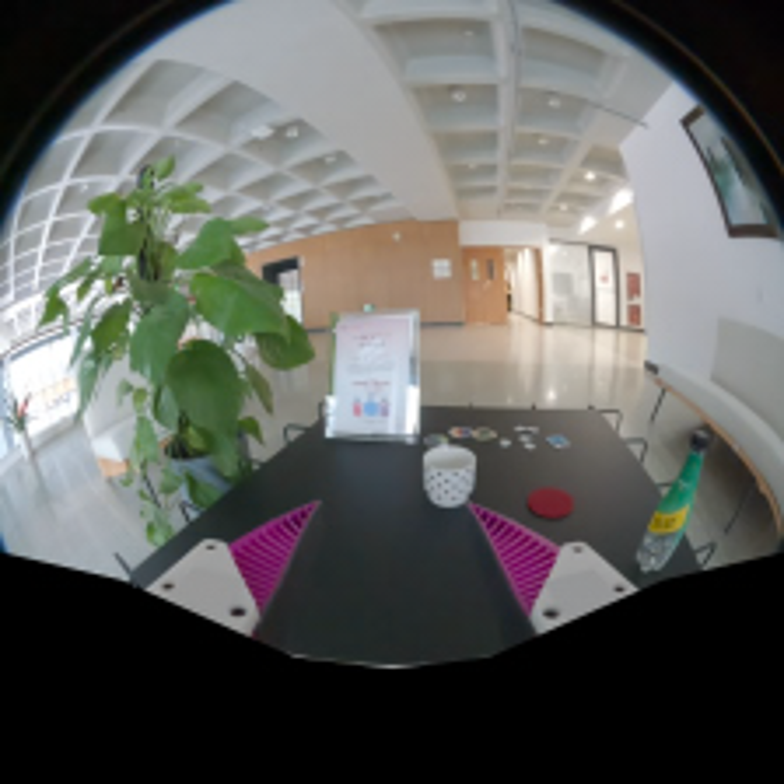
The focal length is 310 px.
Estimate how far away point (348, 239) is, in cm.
702.8
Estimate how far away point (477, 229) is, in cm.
642.3
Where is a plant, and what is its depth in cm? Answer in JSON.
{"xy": [176, 334], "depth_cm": 43.8}
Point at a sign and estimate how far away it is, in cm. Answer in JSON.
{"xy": [376, 372], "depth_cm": 77.9}
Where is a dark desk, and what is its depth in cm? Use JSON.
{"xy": [369, 579], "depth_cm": 35.0}
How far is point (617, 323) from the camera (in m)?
5.893
